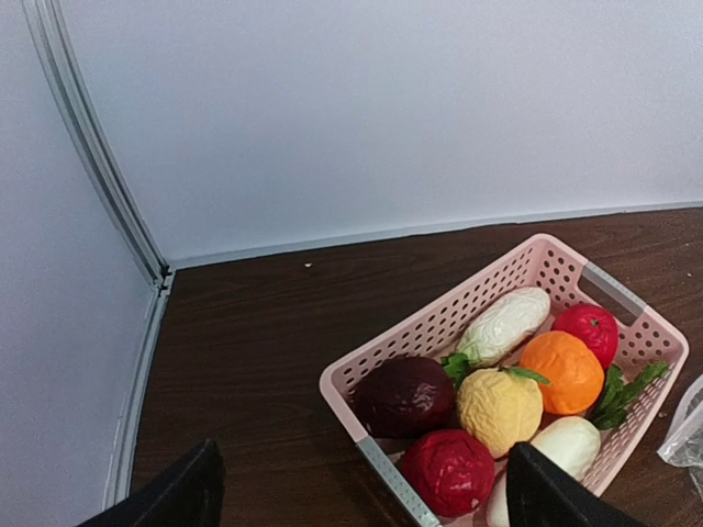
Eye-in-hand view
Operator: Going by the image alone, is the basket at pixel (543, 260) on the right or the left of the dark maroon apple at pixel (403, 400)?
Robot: Right.
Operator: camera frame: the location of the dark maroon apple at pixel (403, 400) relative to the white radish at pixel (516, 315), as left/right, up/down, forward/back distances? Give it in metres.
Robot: 0.121 metres left; 0.055 metres down; 0.071 metres back.
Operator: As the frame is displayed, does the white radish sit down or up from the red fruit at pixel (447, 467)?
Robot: Up.
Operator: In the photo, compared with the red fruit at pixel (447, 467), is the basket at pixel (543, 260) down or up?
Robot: Up.
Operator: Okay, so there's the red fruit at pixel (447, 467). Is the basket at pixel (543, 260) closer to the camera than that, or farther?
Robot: Farther.
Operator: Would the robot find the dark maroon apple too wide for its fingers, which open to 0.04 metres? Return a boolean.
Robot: True
